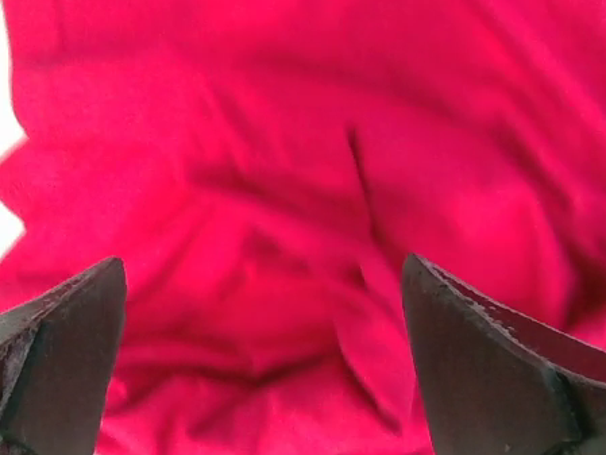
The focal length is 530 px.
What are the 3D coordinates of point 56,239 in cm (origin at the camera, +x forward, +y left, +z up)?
(22.7, 10.9, -0.5)

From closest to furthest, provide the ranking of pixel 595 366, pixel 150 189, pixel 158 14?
1. pixel 595 366
2. pixel 158 14
3. pixel 150 189

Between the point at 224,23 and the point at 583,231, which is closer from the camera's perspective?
the point at 224,23

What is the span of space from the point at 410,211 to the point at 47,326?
159 millimetres

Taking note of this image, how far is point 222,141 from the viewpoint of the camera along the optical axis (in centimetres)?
21.2

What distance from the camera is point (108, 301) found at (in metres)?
0.130

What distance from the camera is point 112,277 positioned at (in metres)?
0.133

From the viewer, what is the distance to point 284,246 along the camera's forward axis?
0.749 ft

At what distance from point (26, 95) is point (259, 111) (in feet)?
0.314

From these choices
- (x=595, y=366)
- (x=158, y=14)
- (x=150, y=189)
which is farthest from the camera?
(x=150, y=189)

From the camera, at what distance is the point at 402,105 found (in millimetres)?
210

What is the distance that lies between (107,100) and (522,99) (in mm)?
166

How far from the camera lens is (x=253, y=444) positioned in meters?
0.213

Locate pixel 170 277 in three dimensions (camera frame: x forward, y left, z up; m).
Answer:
(0.233, 0.059, -0.022)

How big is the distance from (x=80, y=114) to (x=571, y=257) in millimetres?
212

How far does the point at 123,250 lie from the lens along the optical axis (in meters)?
0.228

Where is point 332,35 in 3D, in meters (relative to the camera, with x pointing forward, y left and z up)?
(0.201, -0.011, 0.074)

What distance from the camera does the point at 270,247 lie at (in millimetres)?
229

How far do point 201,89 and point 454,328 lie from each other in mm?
140

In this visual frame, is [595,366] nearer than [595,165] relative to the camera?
Yes

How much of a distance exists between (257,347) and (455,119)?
0.129 m

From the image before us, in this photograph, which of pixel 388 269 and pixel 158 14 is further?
pixel 388 269

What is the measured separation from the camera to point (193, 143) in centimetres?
21.3
